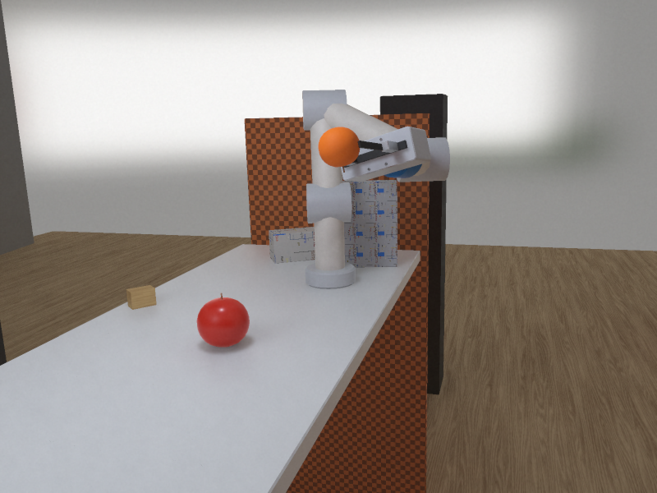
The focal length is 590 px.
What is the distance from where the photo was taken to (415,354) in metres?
1.73

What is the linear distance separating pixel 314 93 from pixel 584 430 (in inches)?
70.79

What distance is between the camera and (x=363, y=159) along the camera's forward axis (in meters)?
1.00

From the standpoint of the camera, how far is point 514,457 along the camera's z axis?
83.75 inches

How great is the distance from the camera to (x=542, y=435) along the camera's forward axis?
89.06 inches

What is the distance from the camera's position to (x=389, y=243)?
139.7cm

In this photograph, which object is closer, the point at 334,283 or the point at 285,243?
the point at 334,283

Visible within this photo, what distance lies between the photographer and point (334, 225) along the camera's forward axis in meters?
1.24

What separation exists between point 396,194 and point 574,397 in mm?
1688

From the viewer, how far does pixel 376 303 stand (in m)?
1.14

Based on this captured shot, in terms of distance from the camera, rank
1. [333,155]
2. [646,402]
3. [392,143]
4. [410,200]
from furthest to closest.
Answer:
[646,402] → [410,200] → [392,143] → [333,155]

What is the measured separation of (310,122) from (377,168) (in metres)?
0.30

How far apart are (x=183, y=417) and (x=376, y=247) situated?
0.77 metres

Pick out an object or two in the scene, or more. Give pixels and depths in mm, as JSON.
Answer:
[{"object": "block", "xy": [141, 297], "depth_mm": 1148}, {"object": "box", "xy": [372, 224], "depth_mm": 1390}]

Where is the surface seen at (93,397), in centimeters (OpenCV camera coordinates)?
(-31.2, 20.0, 78.1)

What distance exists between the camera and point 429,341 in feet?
8.44

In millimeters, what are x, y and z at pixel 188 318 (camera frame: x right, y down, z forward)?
(-258, 132, 1083)

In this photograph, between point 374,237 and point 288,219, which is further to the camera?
point 288,219
